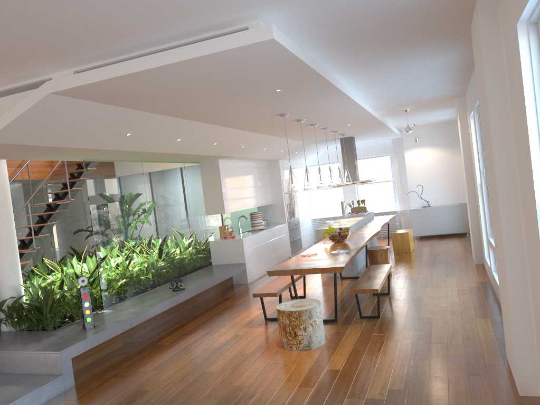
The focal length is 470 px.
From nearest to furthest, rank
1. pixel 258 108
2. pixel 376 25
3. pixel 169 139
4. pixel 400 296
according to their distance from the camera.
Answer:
1. pixel 376 25
2. pixel 258 108
3. pixel 169 139
4. pixel 400 296

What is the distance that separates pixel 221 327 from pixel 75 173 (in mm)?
4150

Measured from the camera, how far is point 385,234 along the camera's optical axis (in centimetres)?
1248

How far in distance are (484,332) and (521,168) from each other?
2.22 m

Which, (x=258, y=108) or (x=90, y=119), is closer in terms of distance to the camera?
(x=90, y=119)

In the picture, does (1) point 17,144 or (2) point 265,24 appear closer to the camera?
(2) point 265,24

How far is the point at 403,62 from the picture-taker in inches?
184

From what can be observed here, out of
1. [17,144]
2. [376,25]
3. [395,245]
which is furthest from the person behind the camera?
[395,245]

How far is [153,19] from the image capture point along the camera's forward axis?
2.81 metres

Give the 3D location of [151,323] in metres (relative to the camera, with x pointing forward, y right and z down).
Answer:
(6.08, -1.54, 1.58)

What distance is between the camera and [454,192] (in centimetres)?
1131

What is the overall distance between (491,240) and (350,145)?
15.2 feet

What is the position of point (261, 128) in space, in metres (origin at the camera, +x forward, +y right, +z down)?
(6.93, -0.13, -1.09)

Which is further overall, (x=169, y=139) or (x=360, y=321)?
(x=169, y=139)

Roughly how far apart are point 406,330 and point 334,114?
119 inches

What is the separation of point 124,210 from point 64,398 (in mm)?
2813

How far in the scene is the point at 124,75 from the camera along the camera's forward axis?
3.27 m

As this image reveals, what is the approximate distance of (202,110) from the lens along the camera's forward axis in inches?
194

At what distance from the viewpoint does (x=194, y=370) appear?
4432mm

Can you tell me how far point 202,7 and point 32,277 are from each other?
548 cm

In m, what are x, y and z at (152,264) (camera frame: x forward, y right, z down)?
(6.91, -1.73, 0.91)

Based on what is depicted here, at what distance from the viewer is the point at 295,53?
3.30m

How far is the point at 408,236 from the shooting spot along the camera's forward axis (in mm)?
9377
